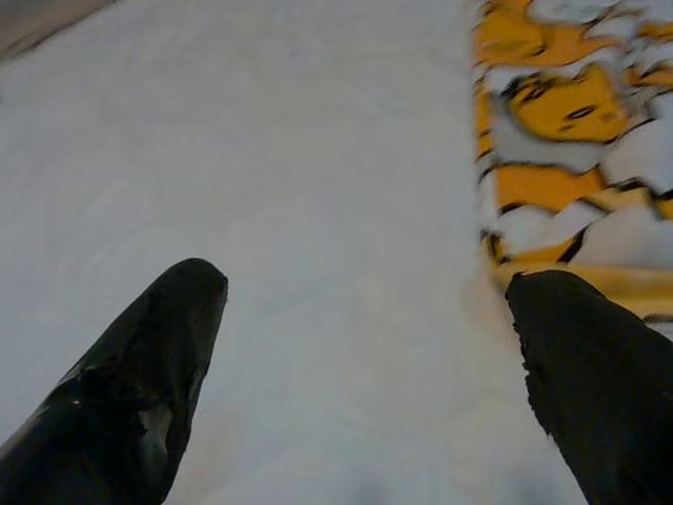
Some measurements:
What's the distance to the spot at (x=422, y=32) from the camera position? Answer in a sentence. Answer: In camera coordinates, the spot at (x=422, y=32) has a depth of 23.5 inches.
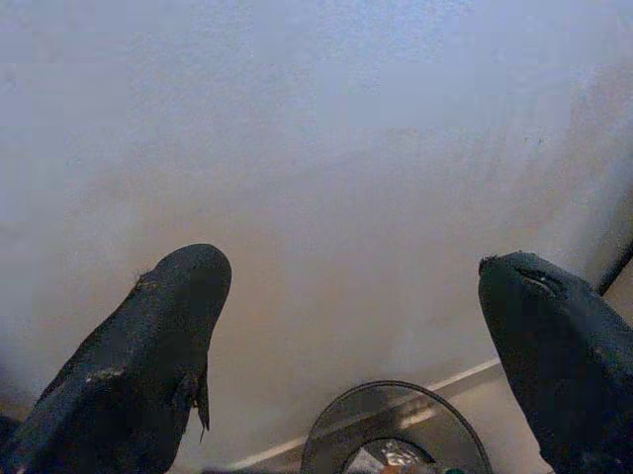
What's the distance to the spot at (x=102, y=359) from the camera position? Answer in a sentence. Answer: In camera coordinates, the spot at (x=102, y=359) has a depth of 2.4 inches.
